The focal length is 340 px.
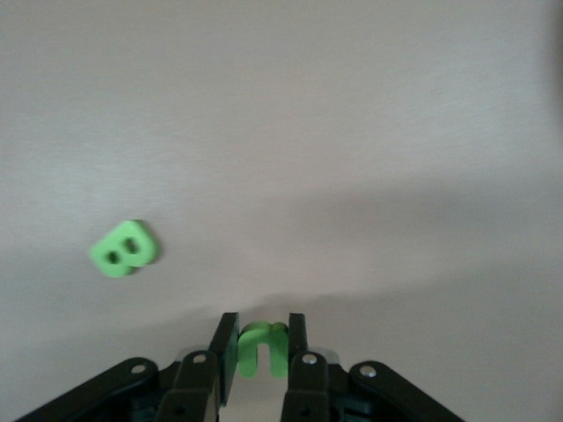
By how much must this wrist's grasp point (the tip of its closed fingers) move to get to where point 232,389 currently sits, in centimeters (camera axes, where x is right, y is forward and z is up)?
(-1.9, 3.0, -3.8)

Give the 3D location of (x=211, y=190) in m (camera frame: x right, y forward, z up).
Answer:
(-0.040, 0.186, 0.013)

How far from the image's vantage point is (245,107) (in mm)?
183

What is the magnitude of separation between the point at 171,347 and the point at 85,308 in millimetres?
53

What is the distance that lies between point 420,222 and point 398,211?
0.046 ft

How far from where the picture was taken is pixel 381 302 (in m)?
0.191

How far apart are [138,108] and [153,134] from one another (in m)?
0.016

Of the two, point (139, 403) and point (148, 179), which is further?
point (148, 179)

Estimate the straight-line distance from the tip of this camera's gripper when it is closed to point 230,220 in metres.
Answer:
0.066

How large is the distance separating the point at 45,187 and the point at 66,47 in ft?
0.250

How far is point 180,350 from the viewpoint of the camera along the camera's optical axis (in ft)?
0.630

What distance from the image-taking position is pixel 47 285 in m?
0.190

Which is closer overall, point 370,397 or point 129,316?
point 370,397

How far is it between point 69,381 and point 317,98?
212 millimetres

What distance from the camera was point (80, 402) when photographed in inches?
3.69

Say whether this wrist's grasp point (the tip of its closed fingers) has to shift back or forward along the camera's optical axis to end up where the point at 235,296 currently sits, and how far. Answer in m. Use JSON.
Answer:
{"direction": "forward", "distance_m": 0.026}

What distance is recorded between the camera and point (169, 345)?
192 millimetres

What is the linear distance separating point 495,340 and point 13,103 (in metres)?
0.298

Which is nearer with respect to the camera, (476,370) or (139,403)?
(139,403)

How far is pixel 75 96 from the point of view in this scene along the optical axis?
0.183m

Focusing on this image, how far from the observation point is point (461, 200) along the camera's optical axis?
187 mm

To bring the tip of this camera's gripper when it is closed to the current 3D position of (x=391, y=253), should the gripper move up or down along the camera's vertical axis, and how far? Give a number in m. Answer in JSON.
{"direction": "up", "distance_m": 0.041}

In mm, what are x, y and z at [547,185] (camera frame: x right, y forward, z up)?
(145, 186, 16)

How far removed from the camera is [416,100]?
0.601 feet

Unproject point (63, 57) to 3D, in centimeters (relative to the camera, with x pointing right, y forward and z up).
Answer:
(-11.8, 18.1, 8.4)
